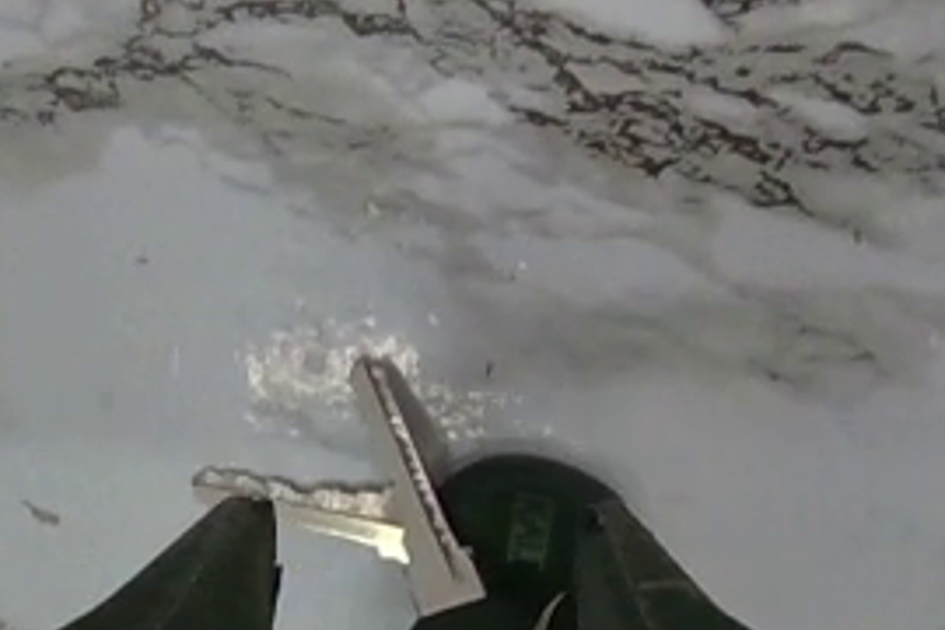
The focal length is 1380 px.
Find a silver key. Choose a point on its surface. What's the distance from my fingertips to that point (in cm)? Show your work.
Where the fingertips would meet: pixel (423, 525), depth ≈ 14.9 cm
Silver key: pixel (446, 579), depth ≈ 19.1 cm
Forward = object depth − fingertip depth = 19.1 − 14.9 = 4.2 cm
Right of the fingertips ≈ 0.1 cm
Down from the fingertips ≈ 1.3 cm
Distance = √(forward² + right² + down²) = √(4.2² + 0.1² + 1.3²) = 4.4 cm
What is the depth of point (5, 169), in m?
0.190
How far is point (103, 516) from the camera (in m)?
0.206
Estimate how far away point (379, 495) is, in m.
0.198
